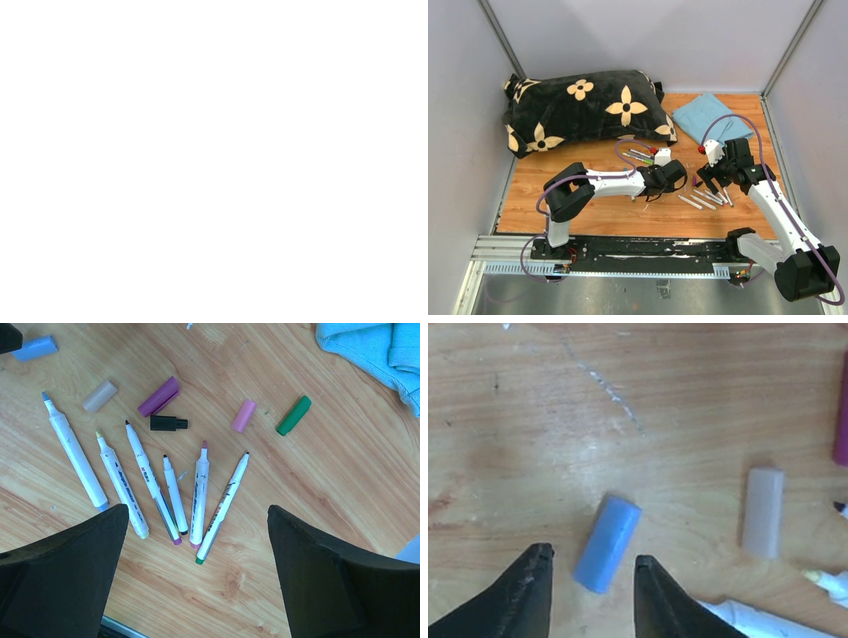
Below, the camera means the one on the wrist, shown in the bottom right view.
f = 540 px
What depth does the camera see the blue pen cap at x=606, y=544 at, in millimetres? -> 172 millimetres
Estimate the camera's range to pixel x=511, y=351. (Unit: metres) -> 0.161 metres
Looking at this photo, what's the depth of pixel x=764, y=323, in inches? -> 7.3 inches
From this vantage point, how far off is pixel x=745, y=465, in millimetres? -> 193 millimetres
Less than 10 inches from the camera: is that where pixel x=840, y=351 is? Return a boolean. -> true
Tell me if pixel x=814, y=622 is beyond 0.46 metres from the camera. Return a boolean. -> false
